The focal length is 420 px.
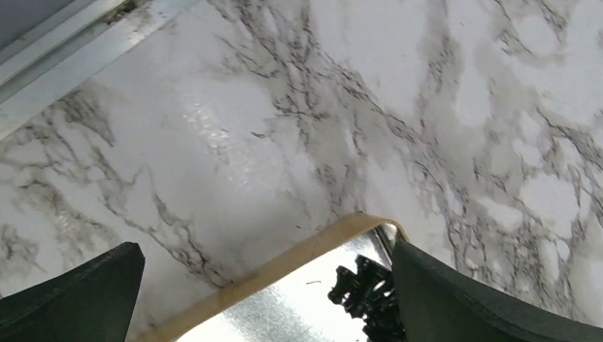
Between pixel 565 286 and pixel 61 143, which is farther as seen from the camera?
pixel 565 286

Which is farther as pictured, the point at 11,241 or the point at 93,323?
the point at 11,241

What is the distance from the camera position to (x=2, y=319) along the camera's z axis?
0.249ft

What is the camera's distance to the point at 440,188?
303 mm

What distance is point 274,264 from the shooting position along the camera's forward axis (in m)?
0.266

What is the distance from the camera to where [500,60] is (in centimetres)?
31.5

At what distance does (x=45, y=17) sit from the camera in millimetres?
271

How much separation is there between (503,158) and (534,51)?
83 mm

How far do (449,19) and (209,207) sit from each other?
212 millimetres

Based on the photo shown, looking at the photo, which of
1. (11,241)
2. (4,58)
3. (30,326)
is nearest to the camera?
(30,326)

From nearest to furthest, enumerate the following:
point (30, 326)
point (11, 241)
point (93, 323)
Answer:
1. point (30, 326)
2. point (93, 323)
3. point (11, 241)

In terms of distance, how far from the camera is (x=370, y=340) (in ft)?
0.942

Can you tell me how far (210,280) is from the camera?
0.878 feet

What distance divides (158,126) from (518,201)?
0.261 metres

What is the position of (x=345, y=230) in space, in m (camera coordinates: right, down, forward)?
(0.027, 0.037, 0.259)

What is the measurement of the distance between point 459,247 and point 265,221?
0.144 meters

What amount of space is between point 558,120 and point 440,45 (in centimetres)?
11.1

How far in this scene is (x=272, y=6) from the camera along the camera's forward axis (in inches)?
11.00

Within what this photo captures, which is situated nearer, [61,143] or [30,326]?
[30,326]

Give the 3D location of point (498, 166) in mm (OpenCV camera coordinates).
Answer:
(144, -3, 313)

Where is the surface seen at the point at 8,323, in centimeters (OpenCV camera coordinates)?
(-5.5, 2.8, 7.4)

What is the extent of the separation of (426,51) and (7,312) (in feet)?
0.946

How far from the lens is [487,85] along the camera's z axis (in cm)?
31.2
